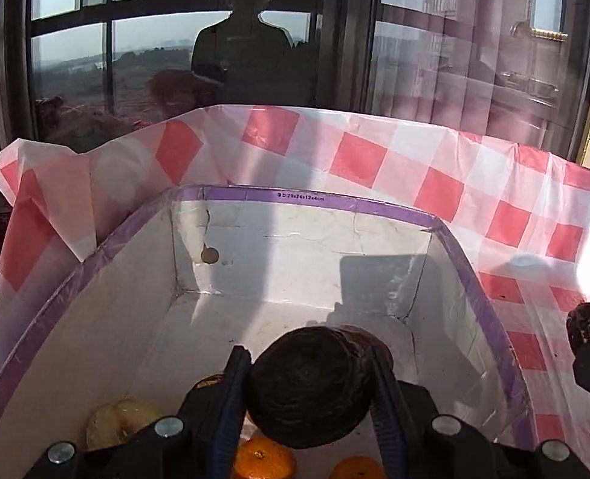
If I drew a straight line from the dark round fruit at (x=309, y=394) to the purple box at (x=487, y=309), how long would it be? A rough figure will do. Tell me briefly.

Looks like 16 cm.

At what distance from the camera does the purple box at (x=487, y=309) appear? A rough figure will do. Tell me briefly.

Close to 20 cm.

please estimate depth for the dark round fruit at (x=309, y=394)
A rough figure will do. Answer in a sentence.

It's about 10 cm away.

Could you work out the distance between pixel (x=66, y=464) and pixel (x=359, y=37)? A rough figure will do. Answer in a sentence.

It's about 53 cm.

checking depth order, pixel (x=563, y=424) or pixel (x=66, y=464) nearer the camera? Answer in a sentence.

Pixel (x=66, y=464) is nearer the lens.

